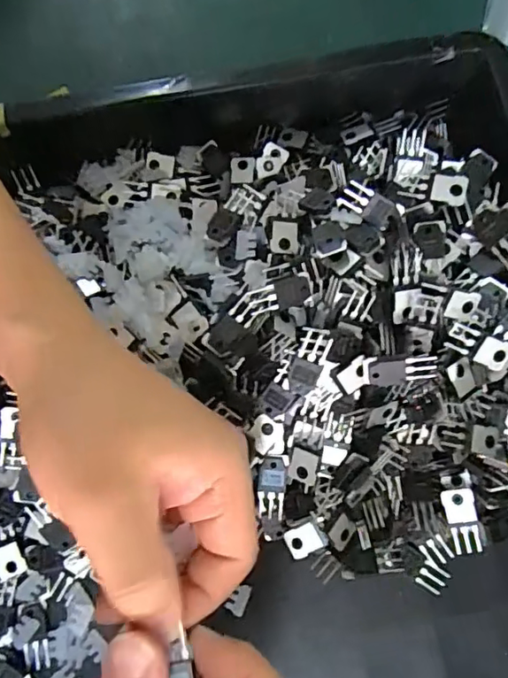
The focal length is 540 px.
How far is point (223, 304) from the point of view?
0.912ft

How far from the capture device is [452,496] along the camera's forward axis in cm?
29.2

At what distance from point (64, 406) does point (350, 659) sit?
218 millimetres

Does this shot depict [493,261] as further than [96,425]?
Yes

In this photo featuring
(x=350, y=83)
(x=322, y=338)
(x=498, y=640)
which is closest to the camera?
(x=322, y=338)

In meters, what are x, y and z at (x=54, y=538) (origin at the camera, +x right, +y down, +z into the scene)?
(-0.109, 0.109, 0.293)

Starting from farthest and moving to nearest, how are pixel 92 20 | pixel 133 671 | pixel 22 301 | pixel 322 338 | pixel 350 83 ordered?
pixel 92 20 > pixel 350 83 > pixel 322 338 > pixel 22 301 > pixel 133 671

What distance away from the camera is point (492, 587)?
29.4 cm

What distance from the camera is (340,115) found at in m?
0.34

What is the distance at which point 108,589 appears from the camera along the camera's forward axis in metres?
0.17

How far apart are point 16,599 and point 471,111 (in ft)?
1.29

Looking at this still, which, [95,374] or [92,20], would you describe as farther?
[92,20]

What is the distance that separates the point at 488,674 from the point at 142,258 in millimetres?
293

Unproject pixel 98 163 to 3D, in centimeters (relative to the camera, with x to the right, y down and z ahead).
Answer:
(-9.6, -10.9, 33.1)

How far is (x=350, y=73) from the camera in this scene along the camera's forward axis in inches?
12.54

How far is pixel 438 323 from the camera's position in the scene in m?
0.26

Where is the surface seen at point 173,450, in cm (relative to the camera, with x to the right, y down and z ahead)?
(-2.9, 4.0, 19.3)

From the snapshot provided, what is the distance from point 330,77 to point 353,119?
0.03m

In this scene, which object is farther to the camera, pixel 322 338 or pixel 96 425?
pixel 322 338

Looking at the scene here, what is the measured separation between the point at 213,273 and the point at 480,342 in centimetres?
13.9

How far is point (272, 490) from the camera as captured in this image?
288 millimetres

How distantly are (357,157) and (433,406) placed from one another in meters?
0.16

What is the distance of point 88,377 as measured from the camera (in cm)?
19.8
